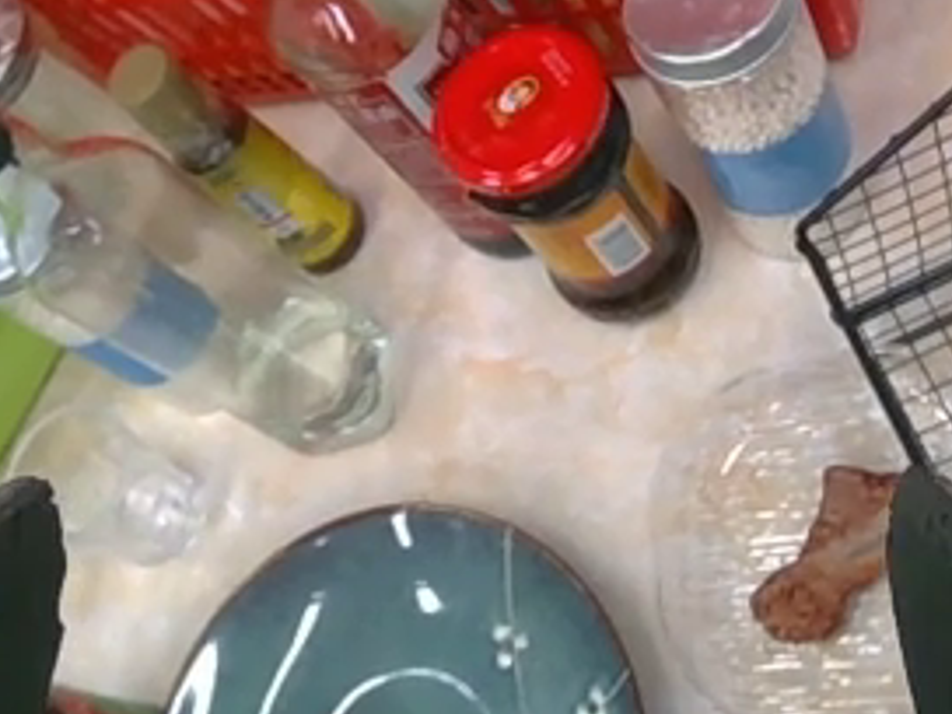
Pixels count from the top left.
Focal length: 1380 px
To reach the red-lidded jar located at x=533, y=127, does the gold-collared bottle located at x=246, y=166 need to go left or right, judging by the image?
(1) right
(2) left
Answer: 1
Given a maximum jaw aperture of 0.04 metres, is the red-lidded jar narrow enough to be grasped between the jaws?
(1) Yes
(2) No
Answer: 2
